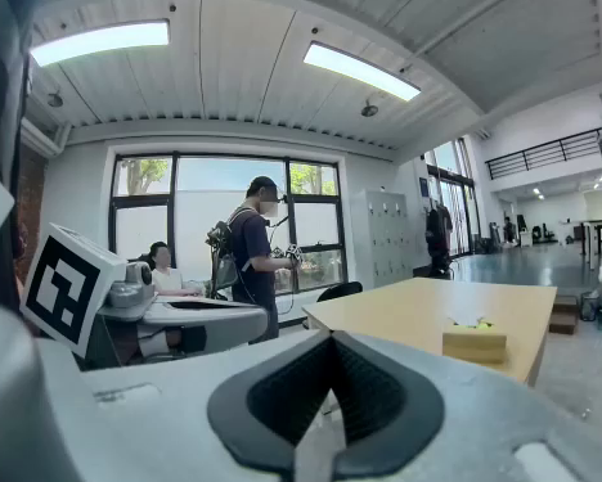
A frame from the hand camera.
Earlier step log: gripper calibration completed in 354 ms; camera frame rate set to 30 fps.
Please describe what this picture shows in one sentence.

The picture shows a wide-angle view past a gripper into a bright indoor workspace, where a person wearing a backpack and headgear stands near the windows, another person sits behind, and a light wooden table holds a small box.

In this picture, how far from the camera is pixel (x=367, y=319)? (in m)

0.77m

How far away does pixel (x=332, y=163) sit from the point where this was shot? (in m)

3.05m

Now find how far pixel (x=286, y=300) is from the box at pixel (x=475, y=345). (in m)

2.63m

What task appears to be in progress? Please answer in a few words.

Operating or testing gripper equipment

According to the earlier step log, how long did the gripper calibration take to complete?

The gripper calibration took 354 ms to complete.

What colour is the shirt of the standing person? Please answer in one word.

Blue

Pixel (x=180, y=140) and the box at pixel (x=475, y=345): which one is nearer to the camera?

the box at pixel (x=475, y=345)

